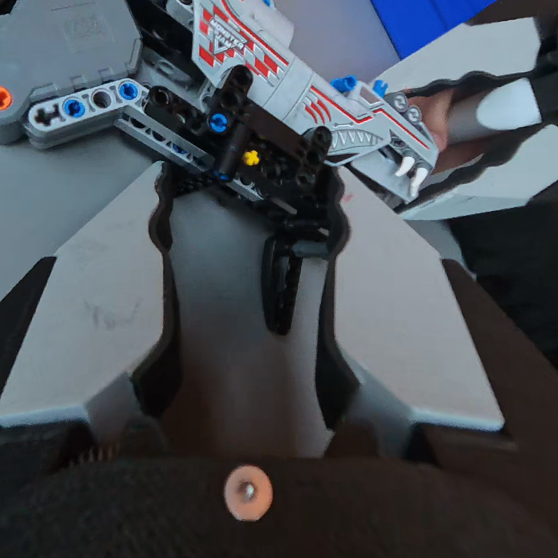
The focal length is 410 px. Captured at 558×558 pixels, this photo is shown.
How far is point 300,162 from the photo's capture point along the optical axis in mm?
127

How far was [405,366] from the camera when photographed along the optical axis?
7.4cm

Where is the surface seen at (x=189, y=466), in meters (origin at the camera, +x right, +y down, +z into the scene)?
(-0.012, 0.023, 0.057)

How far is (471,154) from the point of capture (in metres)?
0.240

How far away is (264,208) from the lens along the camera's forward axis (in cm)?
15.4

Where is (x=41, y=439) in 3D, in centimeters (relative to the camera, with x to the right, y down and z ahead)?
(-3.4, 2.2, 6.2)

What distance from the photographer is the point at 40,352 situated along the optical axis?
0.072 meters

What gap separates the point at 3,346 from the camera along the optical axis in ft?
0.236

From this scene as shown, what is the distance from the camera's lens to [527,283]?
1.255 ft

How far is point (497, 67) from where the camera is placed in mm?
173

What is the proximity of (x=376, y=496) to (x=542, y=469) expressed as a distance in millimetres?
25

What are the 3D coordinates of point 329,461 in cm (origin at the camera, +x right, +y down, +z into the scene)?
(0.6, 2.3, 5.9)

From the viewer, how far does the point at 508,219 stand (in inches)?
13.97
